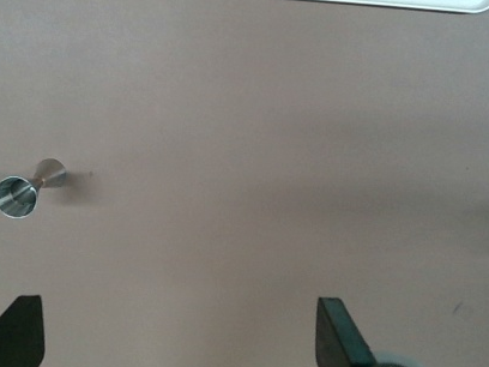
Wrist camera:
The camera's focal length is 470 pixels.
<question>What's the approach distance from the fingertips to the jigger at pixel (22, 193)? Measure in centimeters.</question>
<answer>35.8 centimeters.</answer>
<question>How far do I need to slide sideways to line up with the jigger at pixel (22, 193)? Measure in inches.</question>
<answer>Left 7.9 inches.</answer>
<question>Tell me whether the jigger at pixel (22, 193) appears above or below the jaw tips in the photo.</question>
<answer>Above.</answer>
